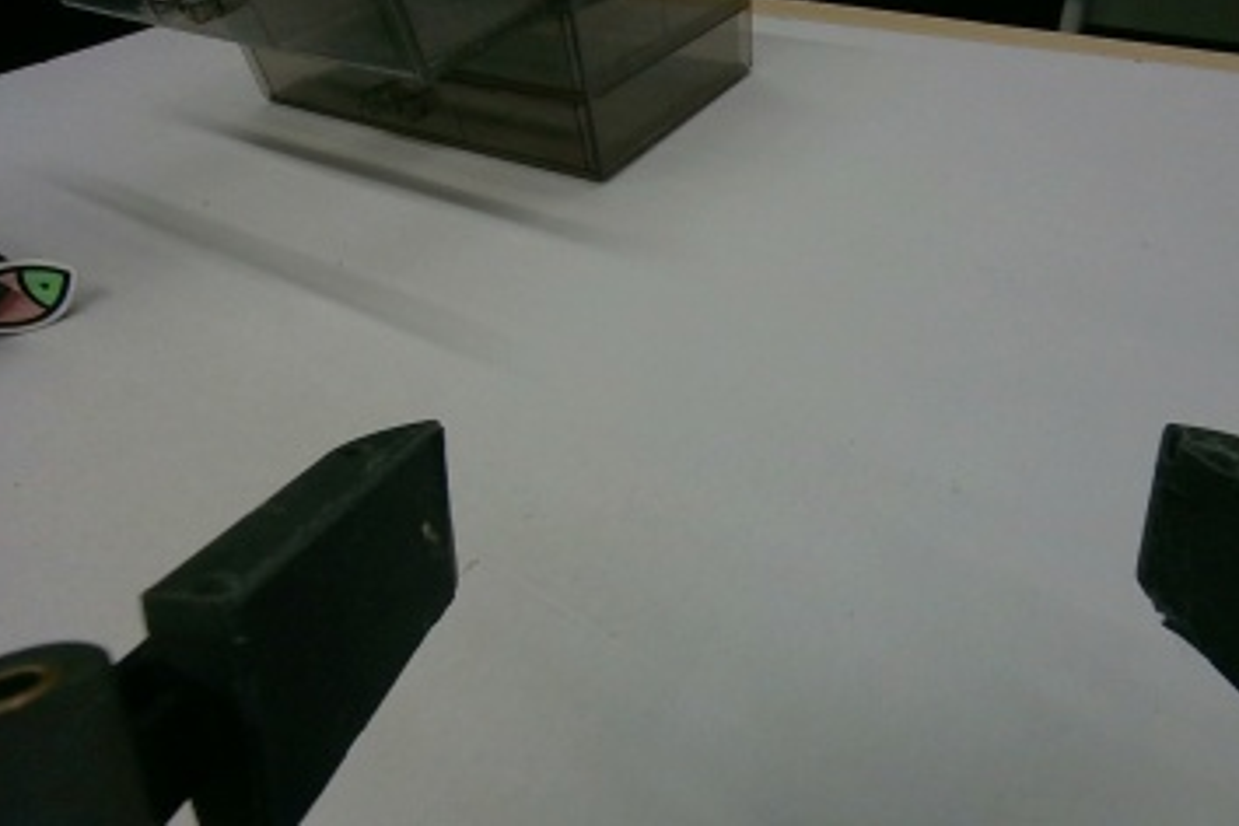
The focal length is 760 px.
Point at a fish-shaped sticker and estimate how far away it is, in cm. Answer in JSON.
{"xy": [29, 285], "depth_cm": 27.3}
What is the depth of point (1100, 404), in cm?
21.2
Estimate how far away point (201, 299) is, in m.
0.280
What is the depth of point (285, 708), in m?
0.062
